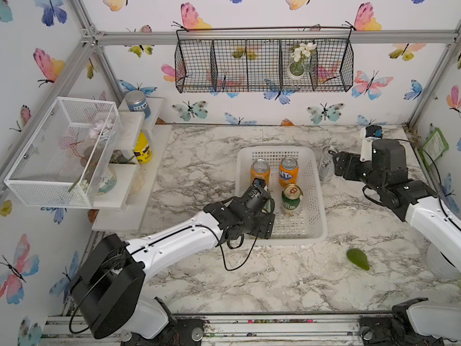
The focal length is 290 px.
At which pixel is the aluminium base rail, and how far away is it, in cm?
(395, 330), 67.9 cm
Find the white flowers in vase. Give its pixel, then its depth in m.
(295, 69), 0.974 m
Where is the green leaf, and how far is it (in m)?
(356, 254), 0.878 m
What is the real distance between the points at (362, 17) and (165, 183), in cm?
86.6
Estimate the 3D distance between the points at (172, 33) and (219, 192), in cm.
54.7
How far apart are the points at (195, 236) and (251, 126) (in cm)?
76.1
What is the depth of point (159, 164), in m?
1.09
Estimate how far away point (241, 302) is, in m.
0.81
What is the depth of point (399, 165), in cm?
61.9
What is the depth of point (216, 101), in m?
1.17
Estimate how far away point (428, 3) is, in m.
0.89
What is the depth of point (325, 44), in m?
0.96
